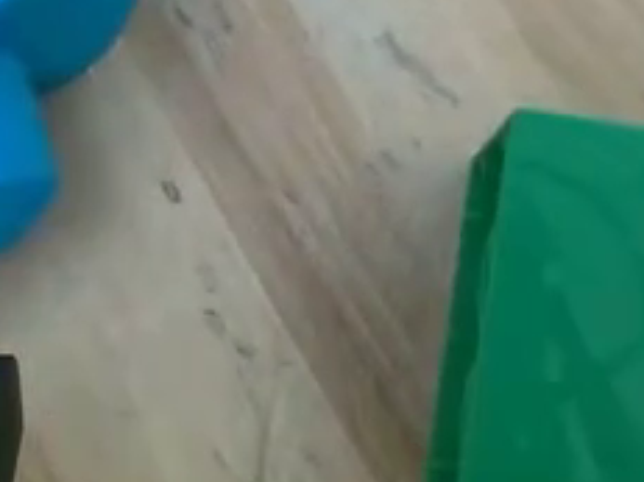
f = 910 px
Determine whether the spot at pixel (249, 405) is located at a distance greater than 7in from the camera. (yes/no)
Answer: no
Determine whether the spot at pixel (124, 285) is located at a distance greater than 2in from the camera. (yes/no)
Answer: yes
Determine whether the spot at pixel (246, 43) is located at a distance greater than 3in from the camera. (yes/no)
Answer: yes
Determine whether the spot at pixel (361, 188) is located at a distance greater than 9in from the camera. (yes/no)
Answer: no
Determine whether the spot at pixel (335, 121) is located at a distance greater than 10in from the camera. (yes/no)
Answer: no
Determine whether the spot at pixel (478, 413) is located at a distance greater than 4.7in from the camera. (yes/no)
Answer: no
